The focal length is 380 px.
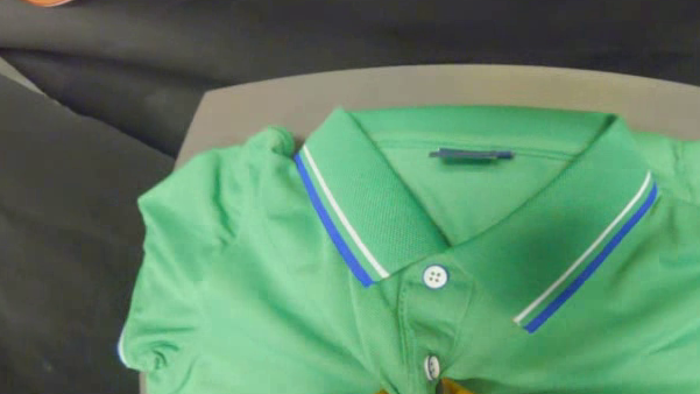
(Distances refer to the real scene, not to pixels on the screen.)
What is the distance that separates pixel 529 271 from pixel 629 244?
45 mm

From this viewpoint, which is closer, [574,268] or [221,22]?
[574,268]

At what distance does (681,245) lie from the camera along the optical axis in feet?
0.349

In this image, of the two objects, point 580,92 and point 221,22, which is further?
point 221,22

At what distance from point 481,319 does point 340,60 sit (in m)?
0.740

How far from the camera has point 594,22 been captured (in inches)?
20.91

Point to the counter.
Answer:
(673,106)

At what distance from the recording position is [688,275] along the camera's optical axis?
0.333ft

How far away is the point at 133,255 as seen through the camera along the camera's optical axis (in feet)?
2.875

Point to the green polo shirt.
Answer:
(324, 328)

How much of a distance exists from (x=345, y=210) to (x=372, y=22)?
2.019 feet

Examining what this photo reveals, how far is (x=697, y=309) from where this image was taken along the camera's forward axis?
93mm

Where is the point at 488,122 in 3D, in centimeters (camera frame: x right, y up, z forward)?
(5.9, 3.9, 15.5)

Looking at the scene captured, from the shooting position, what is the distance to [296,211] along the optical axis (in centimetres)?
18.1

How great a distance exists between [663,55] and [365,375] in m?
0.900

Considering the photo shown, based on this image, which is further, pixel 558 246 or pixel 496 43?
pixel 496 43

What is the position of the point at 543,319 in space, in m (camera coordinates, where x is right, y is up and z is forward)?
(0.071, -0.052, 0.120)

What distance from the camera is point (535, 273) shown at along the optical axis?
125mm

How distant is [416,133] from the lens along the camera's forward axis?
0.168m
